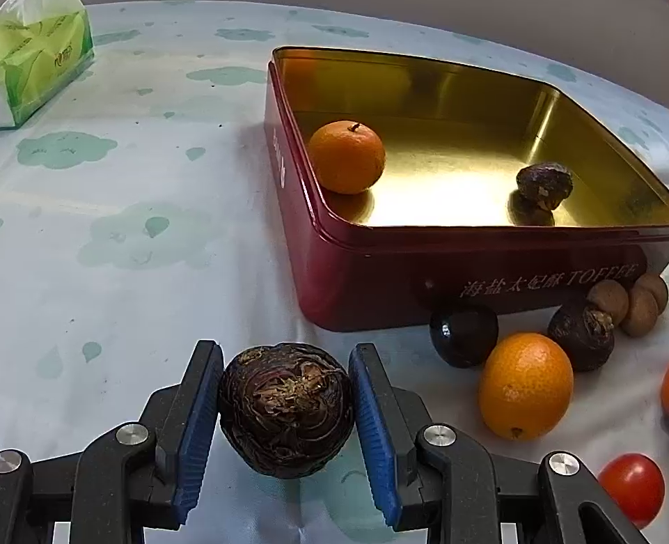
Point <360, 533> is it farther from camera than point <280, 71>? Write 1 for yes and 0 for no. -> 0
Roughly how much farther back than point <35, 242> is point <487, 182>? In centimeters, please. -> About 9.8 cm.
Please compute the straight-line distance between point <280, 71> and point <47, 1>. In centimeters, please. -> About 19.9 cm.
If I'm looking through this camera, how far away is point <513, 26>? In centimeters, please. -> About 62.4 cm.
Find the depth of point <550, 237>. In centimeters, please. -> About 15.3 cm.
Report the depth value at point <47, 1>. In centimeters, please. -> About 22.2 cm.
